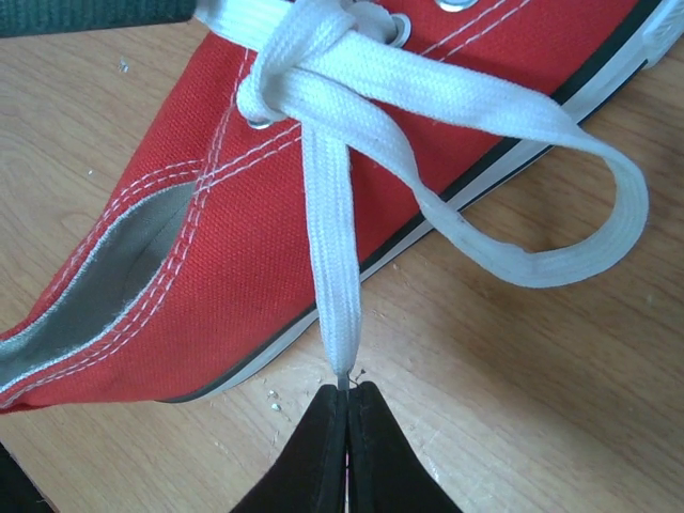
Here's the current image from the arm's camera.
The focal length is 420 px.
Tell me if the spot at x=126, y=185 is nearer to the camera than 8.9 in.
Yes

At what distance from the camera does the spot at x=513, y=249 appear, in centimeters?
From the lens, the spot at x=513, y=249 is about 11.4 cm away.

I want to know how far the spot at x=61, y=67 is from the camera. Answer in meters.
The spot at x=61, y=67 appears at a camera distance of 0.199 m.

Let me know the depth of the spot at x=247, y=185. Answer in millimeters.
In camera coordinates, the spot at x=247, y=185 has a depth of 89 mm.

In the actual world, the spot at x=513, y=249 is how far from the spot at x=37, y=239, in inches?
The estimated distance from the spot at x=37, y=239 to the spot at x=513, y=249 is 8.6 in.

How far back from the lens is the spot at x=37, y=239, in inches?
The spot at x=37, y=239 lies at roughly 8.1 in from the camera.

